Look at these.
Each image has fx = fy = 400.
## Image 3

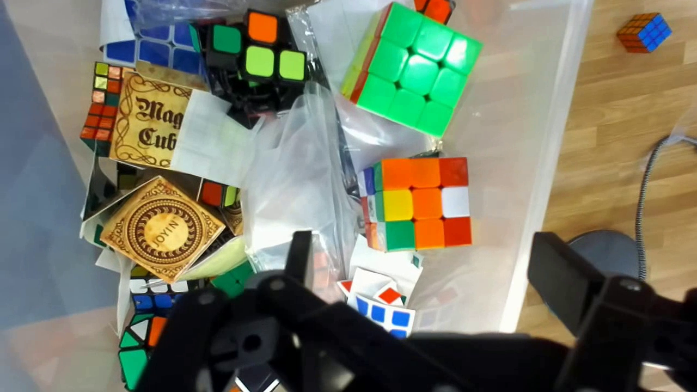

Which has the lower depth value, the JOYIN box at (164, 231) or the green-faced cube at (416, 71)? the green-faced cube
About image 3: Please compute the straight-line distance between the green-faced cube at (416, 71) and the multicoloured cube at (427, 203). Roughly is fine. 3 inches
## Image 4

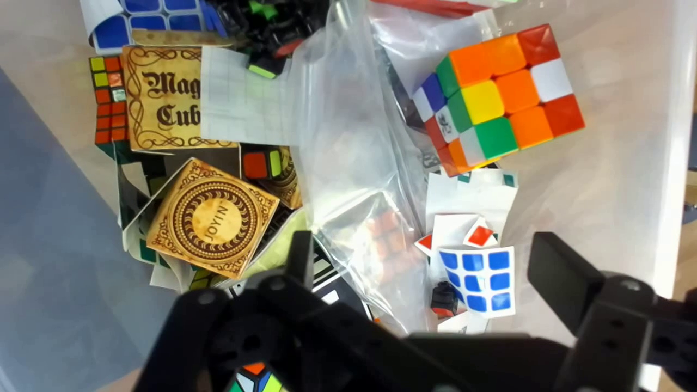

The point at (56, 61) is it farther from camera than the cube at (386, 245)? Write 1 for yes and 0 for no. 0
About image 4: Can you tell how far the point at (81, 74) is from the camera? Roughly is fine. 10 inches
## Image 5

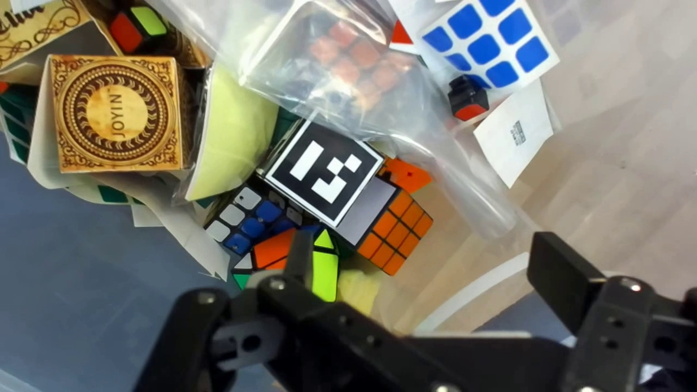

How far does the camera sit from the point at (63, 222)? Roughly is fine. 9 inches
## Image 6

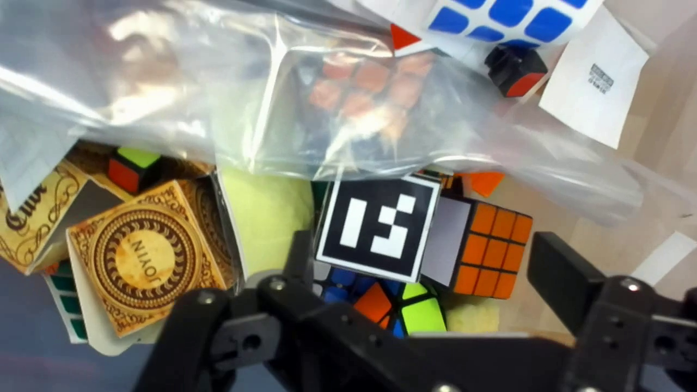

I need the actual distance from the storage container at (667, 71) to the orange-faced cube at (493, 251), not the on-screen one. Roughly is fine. 10 inches
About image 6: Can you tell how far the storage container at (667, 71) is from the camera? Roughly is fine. 14 inches
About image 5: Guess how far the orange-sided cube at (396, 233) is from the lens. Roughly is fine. 12 inches
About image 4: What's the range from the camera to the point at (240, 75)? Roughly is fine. 9 inches
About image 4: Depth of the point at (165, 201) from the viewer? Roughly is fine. 9 inches
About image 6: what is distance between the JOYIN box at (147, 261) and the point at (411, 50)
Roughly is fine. 6 inches
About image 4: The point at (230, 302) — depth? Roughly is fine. 4 inches
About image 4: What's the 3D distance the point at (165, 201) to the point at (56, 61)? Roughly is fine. 4 inches
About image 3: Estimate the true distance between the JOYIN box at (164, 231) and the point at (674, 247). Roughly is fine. 26 inches
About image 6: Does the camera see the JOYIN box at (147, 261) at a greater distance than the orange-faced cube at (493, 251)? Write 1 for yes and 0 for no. 0
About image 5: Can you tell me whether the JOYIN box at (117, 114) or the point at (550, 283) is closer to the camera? the point at (550, 283)
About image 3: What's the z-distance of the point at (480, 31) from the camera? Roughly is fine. 10 inches
